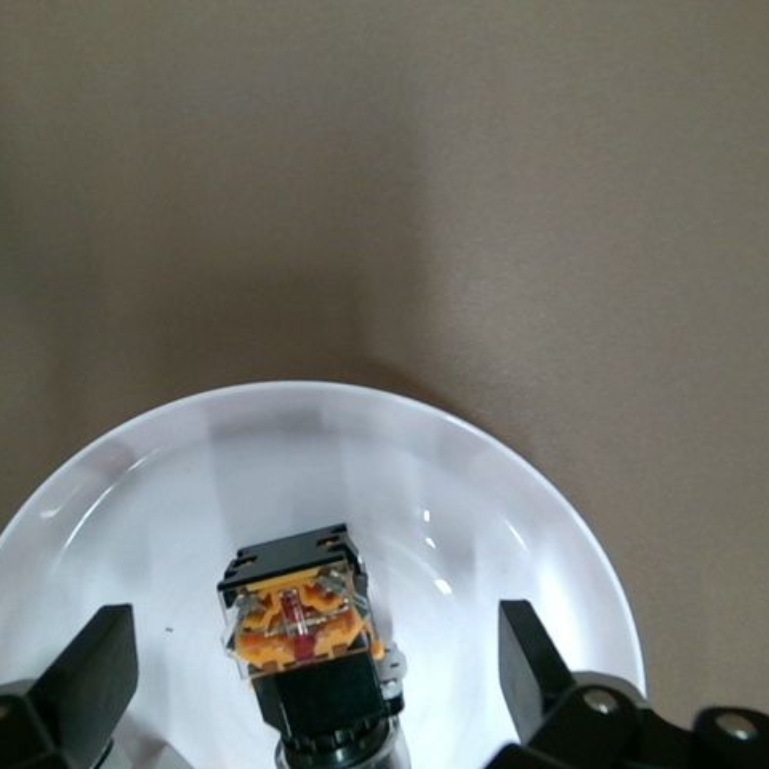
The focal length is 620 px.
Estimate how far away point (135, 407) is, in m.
0.173
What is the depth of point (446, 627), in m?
0.174
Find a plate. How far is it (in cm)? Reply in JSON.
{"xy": [515, 515], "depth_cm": 16.8}
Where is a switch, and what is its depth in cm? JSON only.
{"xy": [301, 616], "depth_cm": 14.9}
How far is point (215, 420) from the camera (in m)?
0.163
